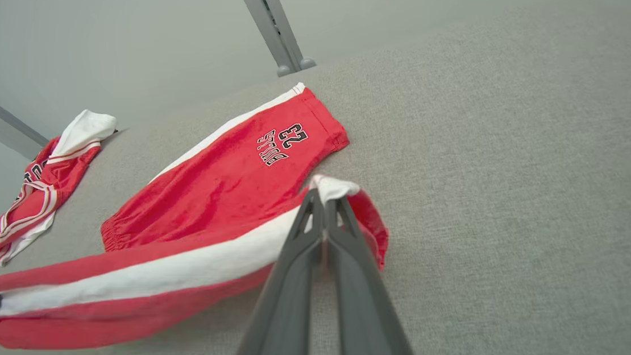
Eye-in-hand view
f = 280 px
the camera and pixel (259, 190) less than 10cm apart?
No.
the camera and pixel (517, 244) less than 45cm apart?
Yes.
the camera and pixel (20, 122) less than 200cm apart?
Yes.
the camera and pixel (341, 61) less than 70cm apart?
Yes.
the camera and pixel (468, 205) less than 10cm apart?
No.
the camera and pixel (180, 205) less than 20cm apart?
No.
